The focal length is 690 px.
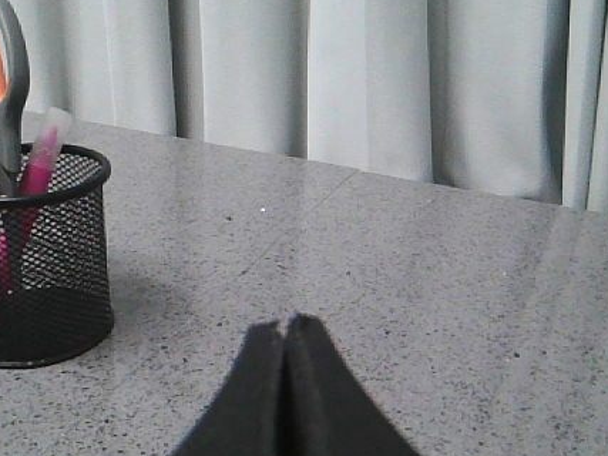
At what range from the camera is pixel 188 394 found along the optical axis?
353mm

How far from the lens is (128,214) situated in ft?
1.812

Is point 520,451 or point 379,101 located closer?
point 520,451

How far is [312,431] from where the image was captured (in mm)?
81

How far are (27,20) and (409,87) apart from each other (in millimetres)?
445

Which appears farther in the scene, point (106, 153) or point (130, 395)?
point (106, 153)

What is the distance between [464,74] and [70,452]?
1.595ft

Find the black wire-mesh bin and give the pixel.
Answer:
[59, 270]

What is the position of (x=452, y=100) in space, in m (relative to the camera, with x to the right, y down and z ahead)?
(0.141, -0.122, 0.663)

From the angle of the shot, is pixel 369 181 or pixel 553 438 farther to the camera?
pixel 369 181

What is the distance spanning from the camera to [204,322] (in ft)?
1.355

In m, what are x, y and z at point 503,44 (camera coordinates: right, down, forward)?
(0.180, -0.165, 0.625)

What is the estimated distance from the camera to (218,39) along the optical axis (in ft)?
2.281

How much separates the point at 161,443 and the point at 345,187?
35.3 centimetres

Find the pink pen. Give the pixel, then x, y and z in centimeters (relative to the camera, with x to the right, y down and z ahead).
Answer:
(40, 171), at (-14.5, -3.1, 38.2)

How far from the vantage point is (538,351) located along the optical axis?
402mm

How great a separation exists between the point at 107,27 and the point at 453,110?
14.63 inches

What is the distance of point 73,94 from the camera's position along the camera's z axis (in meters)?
0.827

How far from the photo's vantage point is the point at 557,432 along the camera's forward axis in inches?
13.39
